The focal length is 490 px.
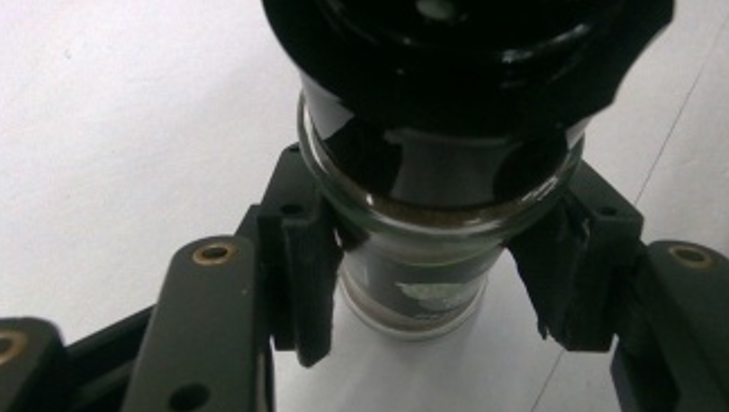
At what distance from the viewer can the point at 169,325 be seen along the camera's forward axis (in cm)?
4.3

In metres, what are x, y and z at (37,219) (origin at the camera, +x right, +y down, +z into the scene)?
(-0.099, 0.004, 0.154)

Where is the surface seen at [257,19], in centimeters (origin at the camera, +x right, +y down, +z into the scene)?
(-4.0, -7.0, 18.9)

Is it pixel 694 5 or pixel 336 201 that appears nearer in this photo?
pixel 336 201

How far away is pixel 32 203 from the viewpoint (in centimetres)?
15.6

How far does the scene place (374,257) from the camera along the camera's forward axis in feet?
0.234

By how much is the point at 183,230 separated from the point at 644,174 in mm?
147

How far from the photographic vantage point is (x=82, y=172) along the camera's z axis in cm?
16.1

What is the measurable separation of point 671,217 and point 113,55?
198mm

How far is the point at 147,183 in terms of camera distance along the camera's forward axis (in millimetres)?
159

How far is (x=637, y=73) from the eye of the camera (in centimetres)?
17.3

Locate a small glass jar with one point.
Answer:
[424,226]

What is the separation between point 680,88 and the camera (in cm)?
16.9

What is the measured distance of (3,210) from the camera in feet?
0.511

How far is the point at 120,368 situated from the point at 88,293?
0.360 feet

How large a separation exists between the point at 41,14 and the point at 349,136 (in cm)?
19.8

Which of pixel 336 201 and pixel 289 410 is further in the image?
pixel 289 410

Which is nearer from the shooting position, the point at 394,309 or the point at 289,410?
the point at 394,309
